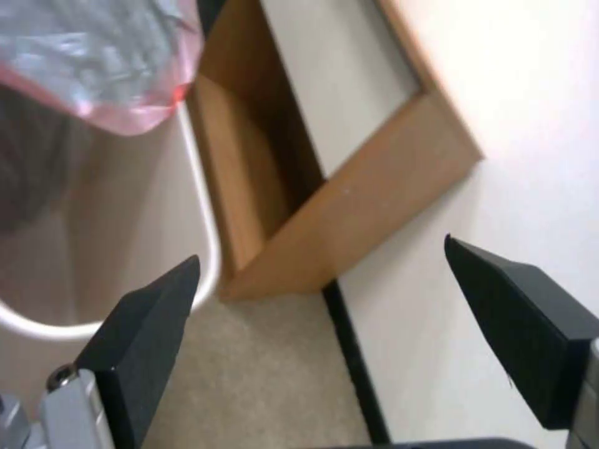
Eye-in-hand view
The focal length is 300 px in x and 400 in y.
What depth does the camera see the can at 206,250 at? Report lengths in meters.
0.242
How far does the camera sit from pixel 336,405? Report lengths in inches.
27.3
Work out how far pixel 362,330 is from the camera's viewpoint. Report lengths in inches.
29.9
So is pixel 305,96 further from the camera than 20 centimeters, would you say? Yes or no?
yes
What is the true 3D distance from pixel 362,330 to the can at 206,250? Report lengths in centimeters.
59.6
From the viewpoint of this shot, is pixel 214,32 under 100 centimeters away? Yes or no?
yes
